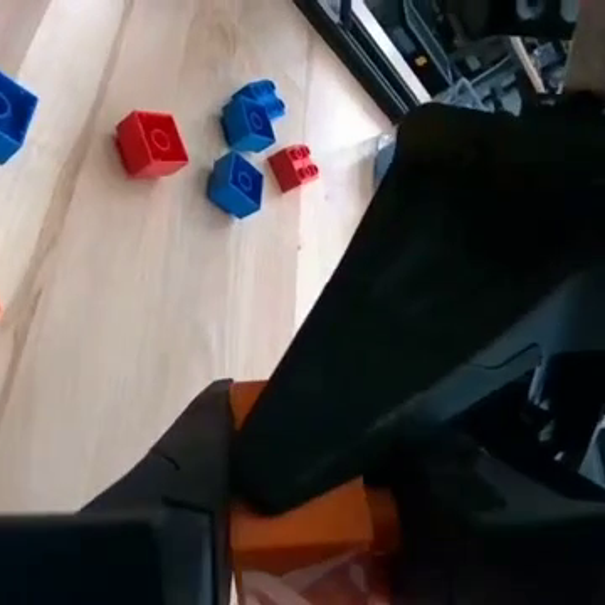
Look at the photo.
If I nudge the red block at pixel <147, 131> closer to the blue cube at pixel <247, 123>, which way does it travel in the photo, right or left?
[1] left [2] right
2

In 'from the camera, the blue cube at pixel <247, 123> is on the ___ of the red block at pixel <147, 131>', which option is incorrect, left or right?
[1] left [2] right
1

